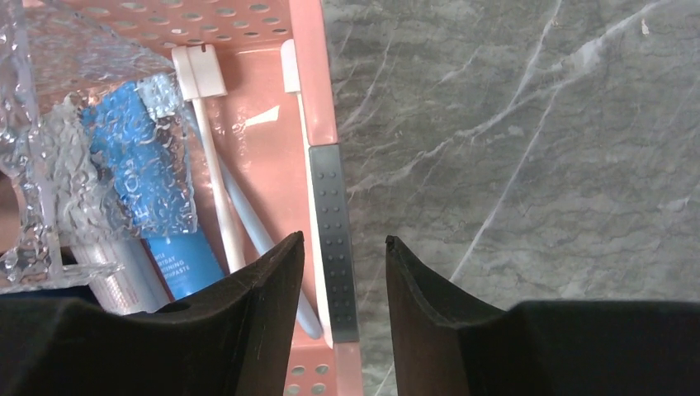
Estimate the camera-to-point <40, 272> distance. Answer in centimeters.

12.2 cm

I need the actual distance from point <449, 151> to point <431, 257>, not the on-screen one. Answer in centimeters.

6.6 cm

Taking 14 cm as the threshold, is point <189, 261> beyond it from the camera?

yes

